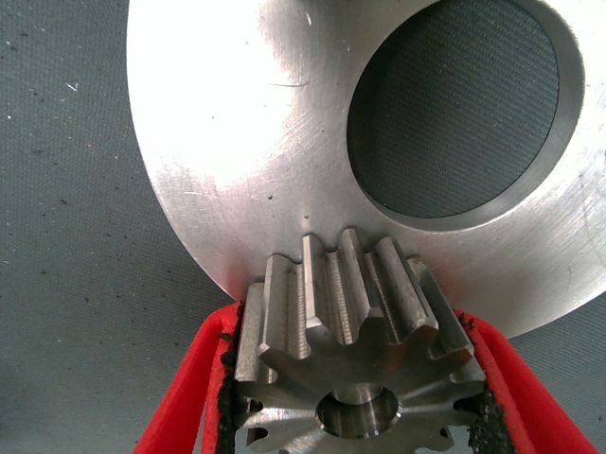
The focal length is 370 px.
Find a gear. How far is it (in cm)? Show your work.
Position in the image: (356, 363)
Opposite edges: (240, 341), (469, 341)
Size in the image = 469 − 240 = 229 px
True size ≈ 4.5 cm
Distance from the camera = focal length × true size / size in the image = 370 × 4.5 / 229 = 7.3 cm
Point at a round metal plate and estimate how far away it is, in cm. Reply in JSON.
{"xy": [242, 85], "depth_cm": 7.1}
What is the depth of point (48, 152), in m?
0.084
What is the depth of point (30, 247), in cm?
9.5
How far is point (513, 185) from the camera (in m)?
0.094
